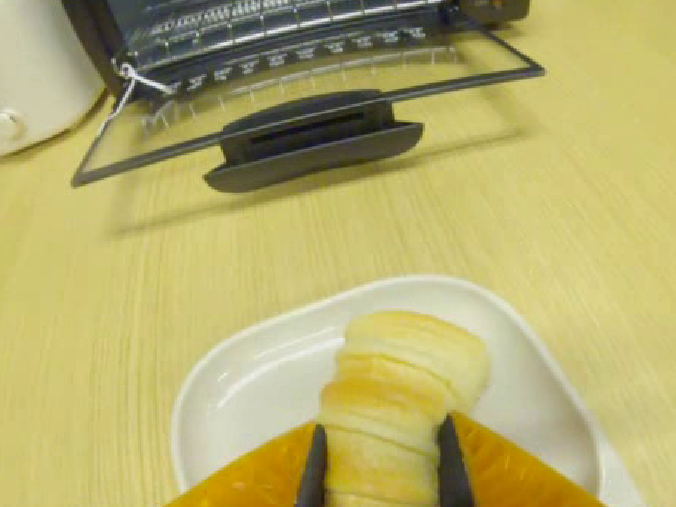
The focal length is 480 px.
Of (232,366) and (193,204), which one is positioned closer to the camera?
(232,366)

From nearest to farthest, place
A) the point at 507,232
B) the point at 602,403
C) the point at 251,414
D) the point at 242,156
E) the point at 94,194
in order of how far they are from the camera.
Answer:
the point at 602,403 < the point at 251,414 < the point at 507,232 < the point at 242,156 < the point at 94,194

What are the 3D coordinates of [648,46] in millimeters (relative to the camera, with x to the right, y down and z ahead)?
(253, -197, 296)

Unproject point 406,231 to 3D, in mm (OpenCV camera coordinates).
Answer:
(31, -12, 218)

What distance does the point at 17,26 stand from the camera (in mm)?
254

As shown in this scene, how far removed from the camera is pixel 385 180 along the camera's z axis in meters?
0.245

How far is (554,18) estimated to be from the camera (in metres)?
0.353

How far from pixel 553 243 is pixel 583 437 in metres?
0.100

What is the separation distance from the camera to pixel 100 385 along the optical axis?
18.6cm

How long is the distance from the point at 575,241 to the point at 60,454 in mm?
255

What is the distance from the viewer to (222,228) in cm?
24.2

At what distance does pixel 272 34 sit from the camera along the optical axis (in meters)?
0.305

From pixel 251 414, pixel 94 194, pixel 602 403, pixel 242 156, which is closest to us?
pixel 602 403

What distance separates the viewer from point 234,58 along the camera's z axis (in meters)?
0.306

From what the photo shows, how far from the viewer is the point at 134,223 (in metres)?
0.257

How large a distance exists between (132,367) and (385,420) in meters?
0.121

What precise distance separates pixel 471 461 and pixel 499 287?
0.319 feet

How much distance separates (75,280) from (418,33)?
29.0 centimetres

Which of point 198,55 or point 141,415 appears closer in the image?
point 141,415

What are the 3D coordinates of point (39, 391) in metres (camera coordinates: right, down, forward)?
(-0.146, 0.077, 0.187)

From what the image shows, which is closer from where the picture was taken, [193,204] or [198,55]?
[193,204]

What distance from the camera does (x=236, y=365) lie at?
18.4 cm

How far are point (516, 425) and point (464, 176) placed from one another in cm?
14.6
